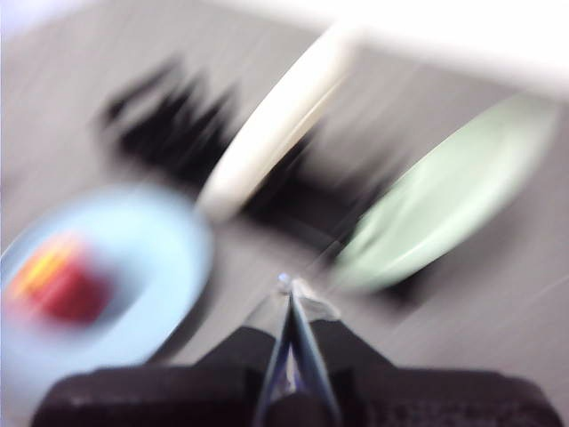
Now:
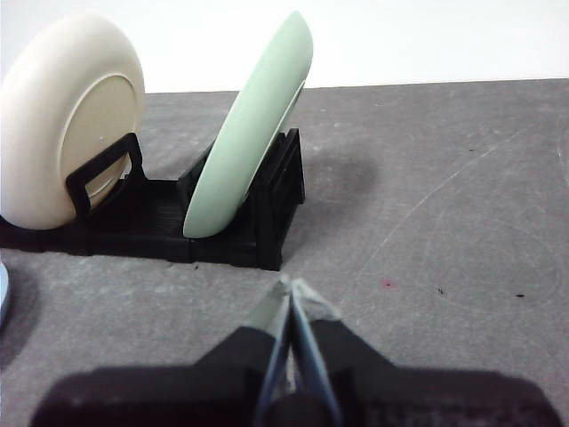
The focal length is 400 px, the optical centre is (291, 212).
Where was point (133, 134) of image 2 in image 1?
[304, 137]
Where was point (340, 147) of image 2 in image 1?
hidden
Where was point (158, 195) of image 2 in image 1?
[307, 189]
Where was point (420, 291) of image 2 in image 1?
hidden
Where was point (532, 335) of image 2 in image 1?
out of view
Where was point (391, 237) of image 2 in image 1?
[512, 318]
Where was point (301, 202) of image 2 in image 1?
hidden
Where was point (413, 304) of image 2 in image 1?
hidden
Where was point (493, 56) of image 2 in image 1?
out of view
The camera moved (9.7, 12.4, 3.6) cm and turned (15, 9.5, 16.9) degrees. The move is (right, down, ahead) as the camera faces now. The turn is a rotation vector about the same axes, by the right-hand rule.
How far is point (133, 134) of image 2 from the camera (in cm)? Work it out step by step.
Match in image 1: (304, 137)
Lens distortion: small
Without the rotation = (304, 137) rotated by (-15, -9.5, -16.9) degrees = (231, 250)
Parallax in y = 250 − 134 = 116 px
Pixels from centre = 250 − 212 = 38 px
Depth = (focal length × move down − pixels from centre × move ahead) / parallax = (400 × 12.4 − 38 × 3.6) / 116 = (4960 − 136.8) / 116 = 4823.2 / 116 = 41.6 cm
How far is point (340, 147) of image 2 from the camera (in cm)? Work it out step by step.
Match in image 1: hidden, so can't triangulate
Depth ≈ 52.2 cm
